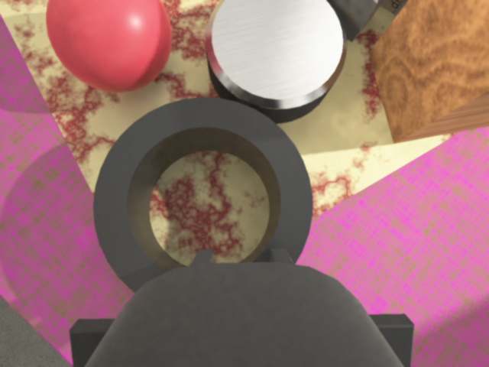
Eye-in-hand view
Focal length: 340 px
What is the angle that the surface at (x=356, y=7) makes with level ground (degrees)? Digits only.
90

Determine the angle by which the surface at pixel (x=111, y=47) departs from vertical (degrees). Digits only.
40

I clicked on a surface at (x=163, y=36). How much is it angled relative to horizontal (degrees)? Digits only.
75

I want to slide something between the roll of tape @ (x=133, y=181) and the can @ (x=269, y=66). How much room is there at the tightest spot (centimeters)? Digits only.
0.9

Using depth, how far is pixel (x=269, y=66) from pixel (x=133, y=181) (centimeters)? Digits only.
9.9

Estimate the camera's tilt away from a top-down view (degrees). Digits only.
9

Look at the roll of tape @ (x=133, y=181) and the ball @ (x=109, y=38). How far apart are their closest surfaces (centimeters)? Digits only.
2.6

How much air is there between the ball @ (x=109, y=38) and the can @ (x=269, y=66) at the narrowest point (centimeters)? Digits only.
2.0

